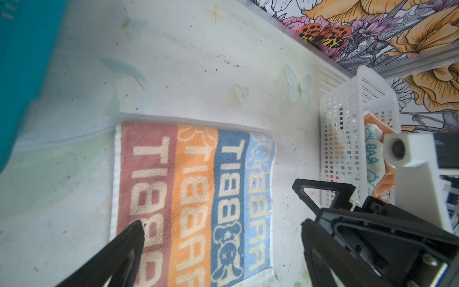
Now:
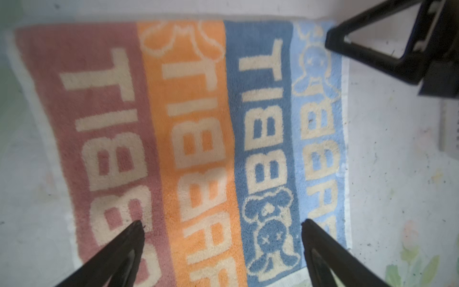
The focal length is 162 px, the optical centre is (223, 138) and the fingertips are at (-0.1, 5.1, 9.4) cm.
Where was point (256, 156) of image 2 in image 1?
[224, 201]
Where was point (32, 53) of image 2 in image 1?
[126, 136]
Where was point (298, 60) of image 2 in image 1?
[251, 151]
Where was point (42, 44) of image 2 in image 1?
[129, 130]
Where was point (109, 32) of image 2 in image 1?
[163, 128]
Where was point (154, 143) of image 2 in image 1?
[172, 188]
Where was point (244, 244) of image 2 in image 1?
[211, 258]
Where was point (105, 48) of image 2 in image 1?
[160, 136]
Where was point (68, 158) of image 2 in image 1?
[123, 193]
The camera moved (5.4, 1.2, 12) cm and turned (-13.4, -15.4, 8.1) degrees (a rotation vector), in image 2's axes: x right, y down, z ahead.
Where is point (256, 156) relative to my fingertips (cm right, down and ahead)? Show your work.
In image 1: (224, 201)
Lens distortion: small, but non-square pixels can throw off triangulation
Depth by eye ≈ 15.2 cm
Right of the camera = (x - centre x) × depth / focal length = (256 - 223) × 15.2 / 162 = 3.1 cm
Down from the camera = (y - centre y) × depth / focal length = (156 - 138) × 15.2 / 162 = 1.7 cm
Offset = (right, down, depth) - fingertips = (3.1, 1.7, 15.2) - (-0.1, 5.1, 9.4) = (3.2, -3.4, 5.8) cm
Between the fingers? no
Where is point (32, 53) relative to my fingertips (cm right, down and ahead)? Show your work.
In image 1: (126, 136)
Lens distortion: small
Corrected for the turn = (126, 136) rotated by (13.4, 15.4, -8.1) degrees = (175, 109)
Parallax in x = 175 - 32 = 143 px
Pixels from centre = 175 - 223 = -48 px
Depth = (focal length × move right - pixels from centre × move ahead) / parallax = (162 × 5.4 - (-48) × 12) / 143 = (874.8 - (-576)) / 143 = 1450.8 / 143 = 10.1 cm
Right of the camera ≈ -12.0 cm
Down from the camera ≈ -5.0 cm
Offset = (right, down, depth) - fingertips = (-12.0, -5.0, 10.1) - (-0.1, 5.1, 9.4) = (-11.9, -10.1, 0.7) cm
Between the fingers? no
